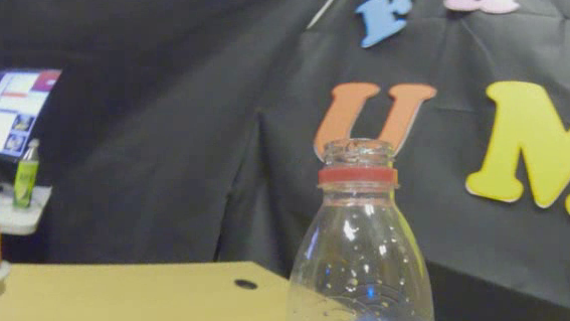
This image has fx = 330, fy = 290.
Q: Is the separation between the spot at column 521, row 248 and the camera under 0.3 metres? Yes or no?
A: no
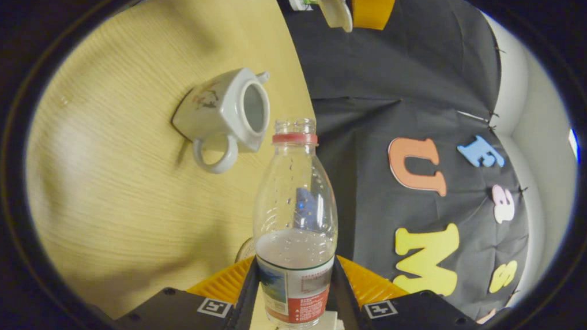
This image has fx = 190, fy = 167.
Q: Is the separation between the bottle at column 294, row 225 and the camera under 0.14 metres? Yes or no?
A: yes
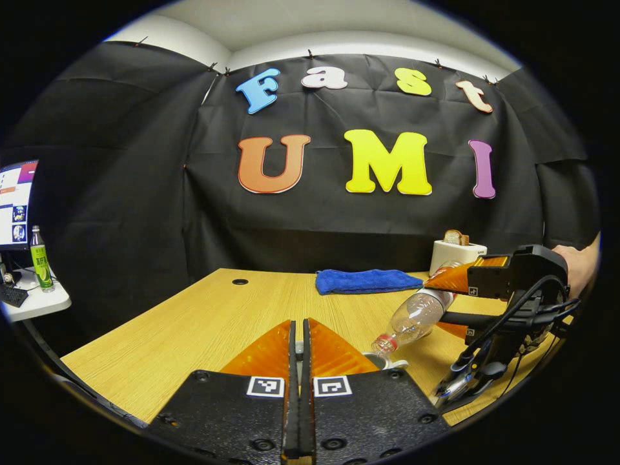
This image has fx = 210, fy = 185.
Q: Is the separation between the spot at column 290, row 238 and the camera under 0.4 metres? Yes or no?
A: no
